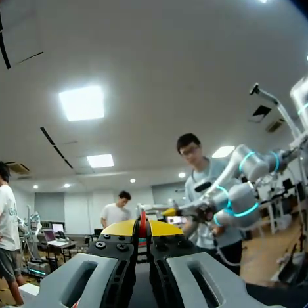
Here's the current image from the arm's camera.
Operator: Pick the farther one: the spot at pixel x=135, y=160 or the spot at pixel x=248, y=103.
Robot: The spot at pixel x=135, y=160
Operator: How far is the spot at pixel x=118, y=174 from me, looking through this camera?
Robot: 3.89 m
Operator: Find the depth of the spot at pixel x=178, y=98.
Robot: 1.99 m
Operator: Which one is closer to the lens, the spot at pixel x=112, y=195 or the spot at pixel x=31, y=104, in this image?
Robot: The spot at pixel x=31, y=104
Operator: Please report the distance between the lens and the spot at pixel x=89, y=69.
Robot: 1.29 m
